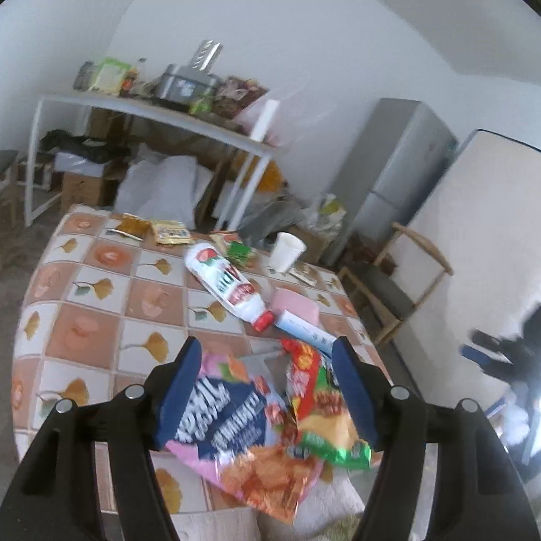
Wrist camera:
Say how far the white paper cup at pixel 287,249 is from the chip bag at pixel 326,430. (in centimetres) Number only.
Answer: 43.6
Next: overall length of the white paper cup at pixel 287,249. (in centimetres) Number only.
Answer: 10.4
Give the depth of the white paper cup at pixel 287,249 relative to the camera. (in centimetres) Number only.
Answer: 61.9
What's the grasp width for the white strawberry drink bottle at pixel 211,269? (in centimetres) Number only.
Answer: 5.9
